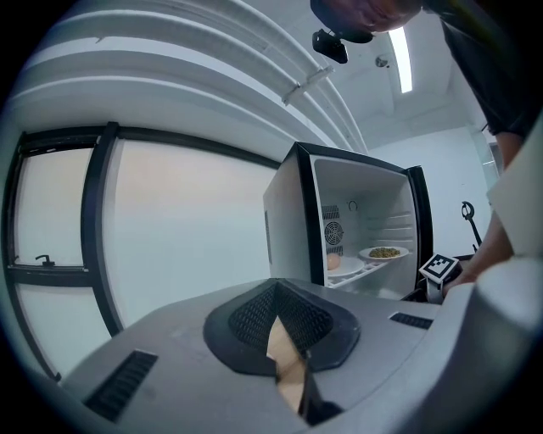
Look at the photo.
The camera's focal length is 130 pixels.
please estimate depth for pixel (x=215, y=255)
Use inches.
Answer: 31.3 inches
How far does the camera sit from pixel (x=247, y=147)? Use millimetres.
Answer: 992 millimetres
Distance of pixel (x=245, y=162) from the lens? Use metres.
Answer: 1.068 metres
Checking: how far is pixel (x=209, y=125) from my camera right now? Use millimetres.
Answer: 682 millimetres
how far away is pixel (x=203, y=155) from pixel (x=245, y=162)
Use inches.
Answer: 14.4 inches
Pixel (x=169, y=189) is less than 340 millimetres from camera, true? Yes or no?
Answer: No
